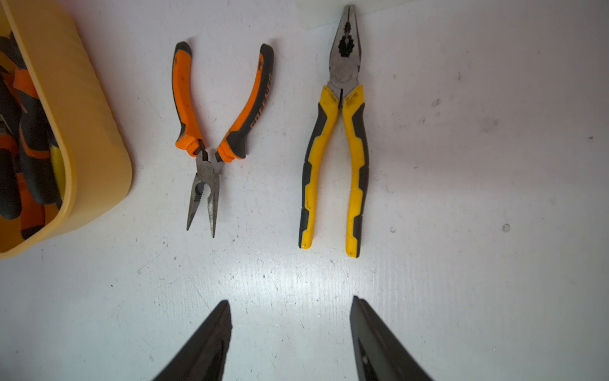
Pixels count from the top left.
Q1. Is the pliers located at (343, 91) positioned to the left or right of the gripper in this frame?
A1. Right.

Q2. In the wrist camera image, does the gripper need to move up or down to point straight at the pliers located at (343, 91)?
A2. Up.

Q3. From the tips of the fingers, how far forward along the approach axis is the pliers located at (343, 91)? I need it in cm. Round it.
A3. Approx. 12 centimeters.

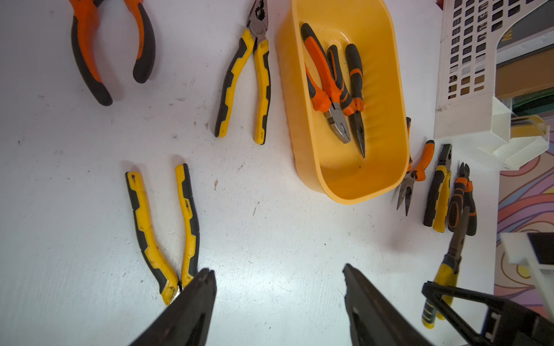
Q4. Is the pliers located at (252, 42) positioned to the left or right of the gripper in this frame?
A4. Left.

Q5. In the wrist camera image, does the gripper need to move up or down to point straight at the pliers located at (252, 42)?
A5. Up.

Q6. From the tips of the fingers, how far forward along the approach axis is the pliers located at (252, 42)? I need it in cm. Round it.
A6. Approx. 20 centimeters.

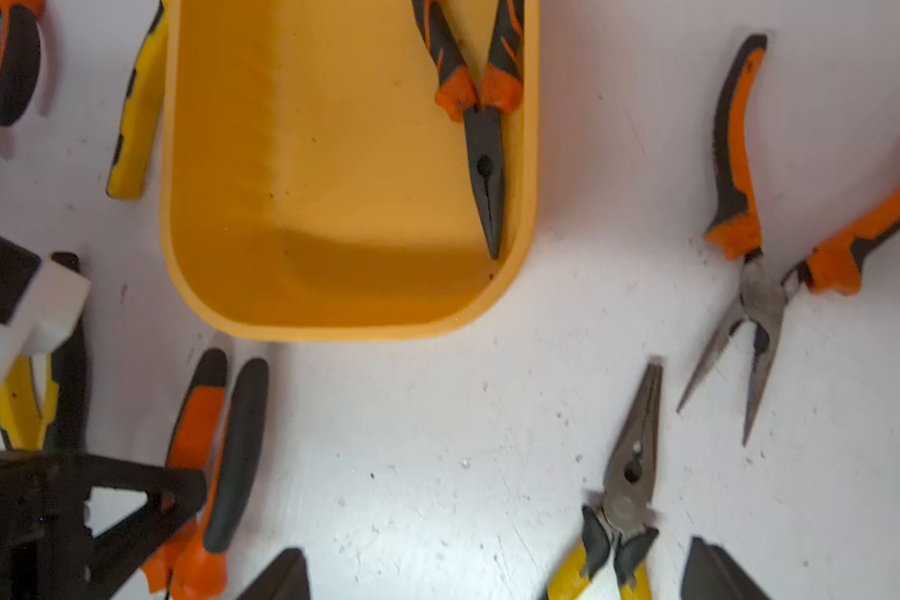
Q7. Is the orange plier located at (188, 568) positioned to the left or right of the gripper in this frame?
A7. Left.

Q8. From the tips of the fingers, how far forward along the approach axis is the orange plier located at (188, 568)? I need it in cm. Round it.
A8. Approx. 11 centimeters.

